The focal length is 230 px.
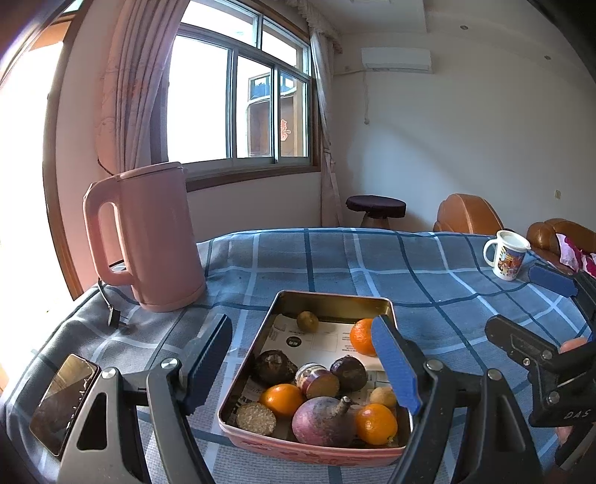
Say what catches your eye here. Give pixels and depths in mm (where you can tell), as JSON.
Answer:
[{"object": "dark round fruit", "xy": [273, 366], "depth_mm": 203}, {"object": "pink kettle", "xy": [145, 238], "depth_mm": 278}, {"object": "phone", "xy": [63, 401]}, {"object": "pink metal tin", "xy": [331, 299], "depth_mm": 294}, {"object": "small brown fruit", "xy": [307, 321], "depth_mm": 280}, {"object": "printed mug", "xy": [506, 258]}]

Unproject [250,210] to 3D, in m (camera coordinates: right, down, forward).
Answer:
(-0.347, -0.325, 1.567)

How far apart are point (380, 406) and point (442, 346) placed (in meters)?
0.149

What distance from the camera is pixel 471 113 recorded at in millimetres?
1551

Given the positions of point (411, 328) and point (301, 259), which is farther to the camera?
point (301, 259)

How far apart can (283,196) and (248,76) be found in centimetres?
107.5

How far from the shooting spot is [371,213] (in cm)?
211.6

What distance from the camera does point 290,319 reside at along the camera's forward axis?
30.9 centimetres

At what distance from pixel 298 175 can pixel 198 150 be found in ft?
3.512

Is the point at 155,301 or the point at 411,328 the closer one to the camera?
the point at 411,328

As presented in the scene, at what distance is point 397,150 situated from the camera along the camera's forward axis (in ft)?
7.143

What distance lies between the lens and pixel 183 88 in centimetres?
90.2

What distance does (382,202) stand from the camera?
2116mm

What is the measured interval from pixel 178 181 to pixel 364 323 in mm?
326

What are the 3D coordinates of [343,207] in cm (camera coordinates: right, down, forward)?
(51.1, -57.4, 262.6)

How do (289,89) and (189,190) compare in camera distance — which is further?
(289,89)

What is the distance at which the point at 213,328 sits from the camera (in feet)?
0.329

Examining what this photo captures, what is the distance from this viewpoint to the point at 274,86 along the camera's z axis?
5.005ft
